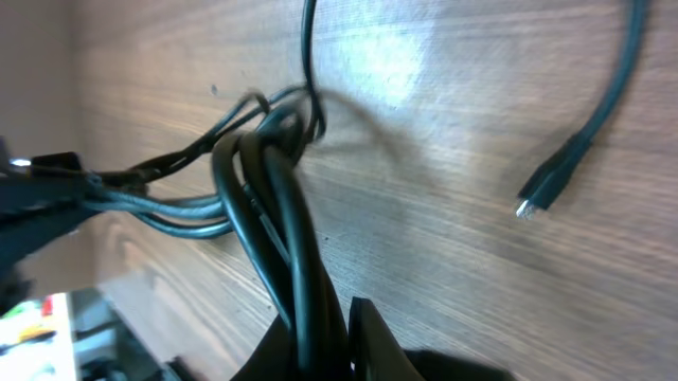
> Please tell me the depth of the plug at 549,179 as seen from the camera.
I'd say 17 centimeters.
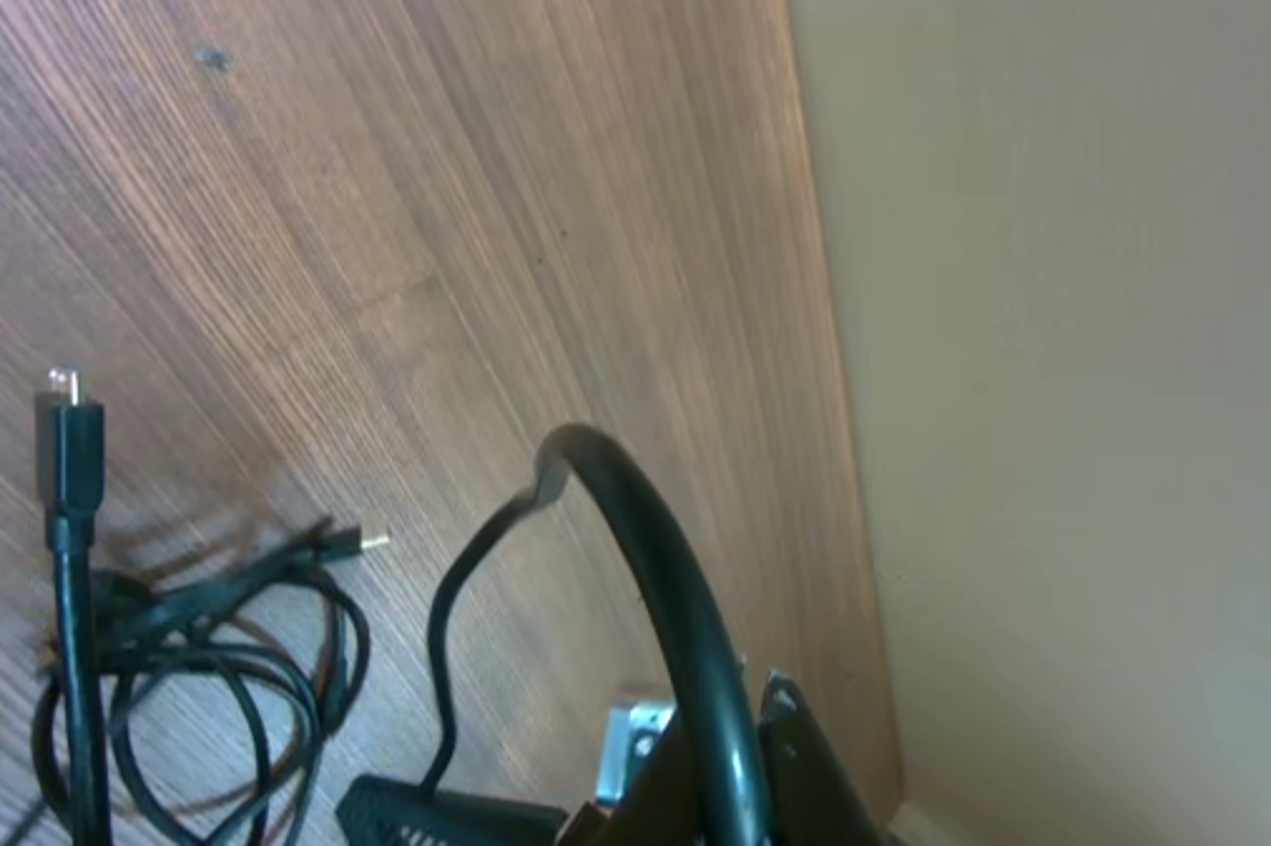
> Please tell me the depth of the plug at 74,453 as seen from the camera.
I'd say 31 centimeters.
